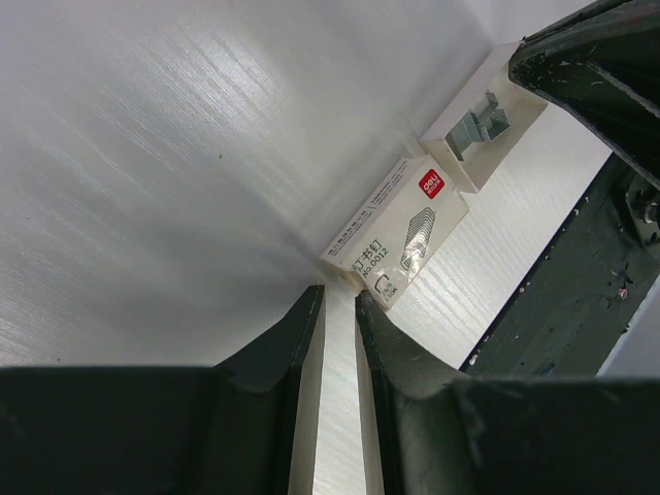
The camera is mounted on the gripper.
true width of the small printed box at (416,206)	3 centimeters
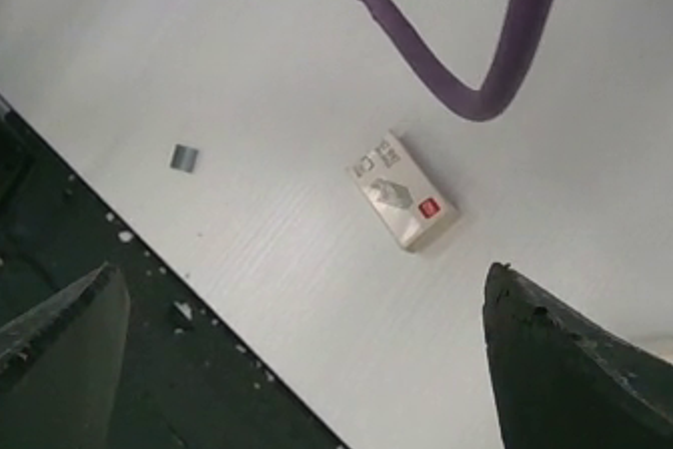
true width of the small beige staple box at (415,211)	3 centimeters
